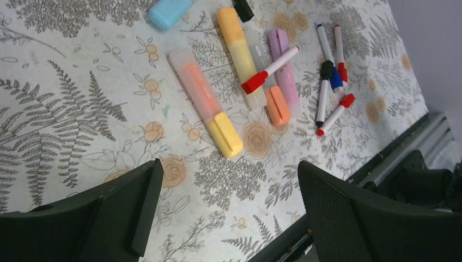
Q: If the orange highlighter located at <196, 85> is to end up where the pink highlighter located at <279, 46> is now, must it go right or left in the camera view?
A: Right
Q: To line up the gripper with the pink highlighter located at <279, 46>, which way, right or left, should the gripper be moved in the camera's view?
A: Right
Q: Looking from the bottom of the picture upward, is the red-capped marker located at <347, 100> seen later than the pink highlighter located at <279, 46>?
A: No
Q: If the yellow cap located at <226, 138> and the red-capped marker located at <347, 100> traded places, would the yellow cap located at <226, 138> end up to the left or right of the red-capped marker located at <347, 100>?
A: Right
